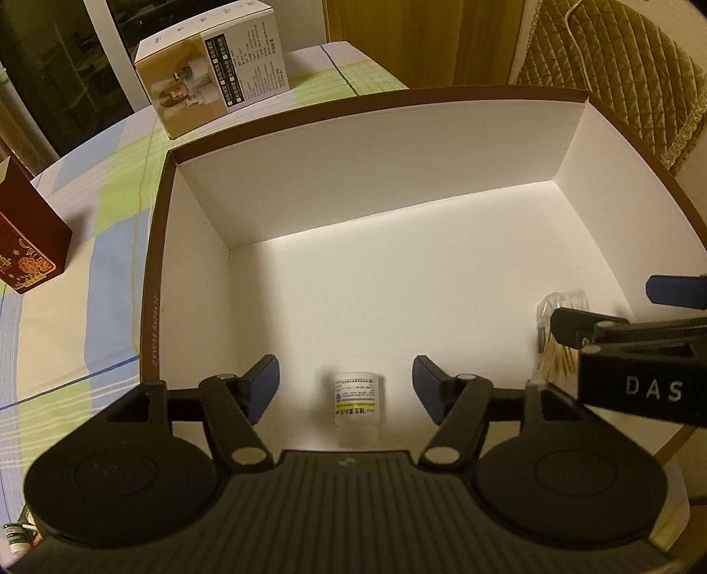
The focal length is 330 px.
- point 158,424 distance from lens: 6.5 centimeters
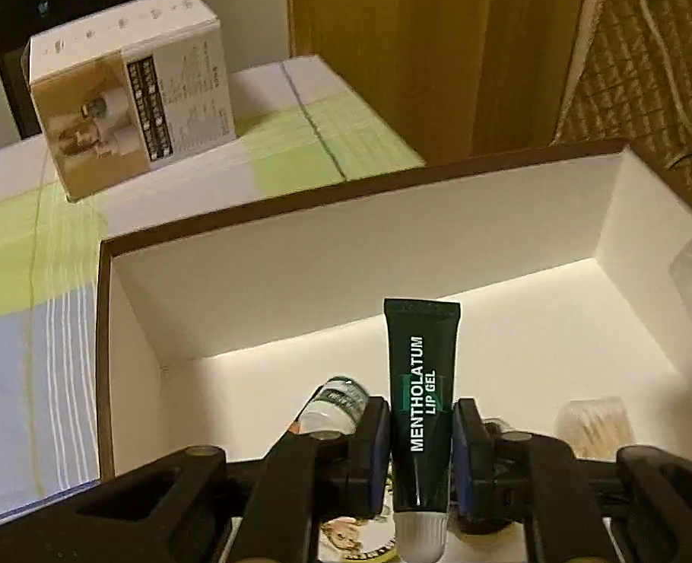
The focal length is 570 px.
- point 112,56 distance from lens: 44.4 centimeters
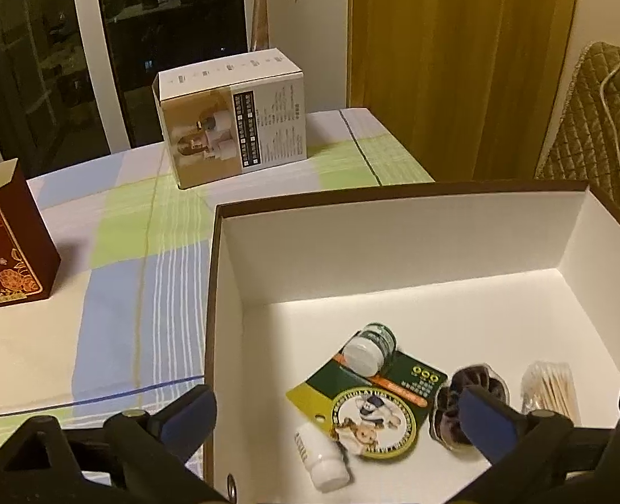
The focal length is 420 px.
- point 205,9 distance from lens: 154.2 centimeters
